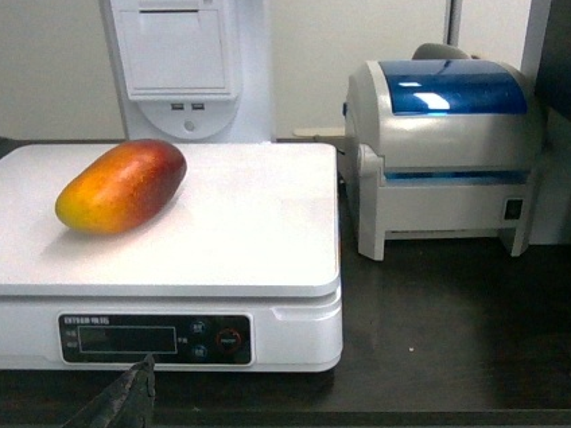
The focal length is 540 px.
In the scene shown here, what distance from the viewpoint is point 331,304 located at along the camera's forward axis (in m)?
0.391

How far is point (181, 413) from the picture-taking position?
0.366 metres

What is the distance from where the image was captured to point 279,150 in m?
0.600

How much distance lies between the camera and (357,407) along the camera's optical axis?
1.189 ft

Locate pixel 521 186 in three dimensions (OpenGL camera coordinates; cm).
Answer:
(21.5, 2.5, -48.5)

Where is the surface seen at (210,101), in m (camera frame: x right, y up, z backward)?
(-0.087, 0.132, -0.660)

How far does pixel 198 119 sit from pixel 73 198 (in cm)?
29.9

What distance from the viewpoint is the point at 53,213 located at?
469 millimetres

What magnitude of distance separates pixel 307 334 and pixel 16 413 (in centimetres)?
20.9

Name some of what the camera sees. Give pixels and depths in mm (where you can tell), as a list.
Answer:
- scale (270, 271)
- grey-blue label printer (446, 148): 499 mm

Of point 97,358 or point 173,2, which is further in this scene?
point 173,2

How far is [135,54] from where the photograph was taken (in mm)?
621

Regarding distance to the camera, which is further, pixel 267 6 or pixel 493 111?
pixel 267 6

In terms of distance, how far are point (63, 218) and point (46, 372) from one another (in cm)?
11.7

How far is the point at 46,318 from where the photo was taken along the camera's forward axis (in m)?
0.377

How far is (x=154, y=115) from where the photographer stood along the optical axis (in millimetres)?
673

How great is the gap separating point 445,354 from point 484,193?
0.174 m

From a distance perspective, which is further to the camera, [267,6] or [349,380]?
[267,6]
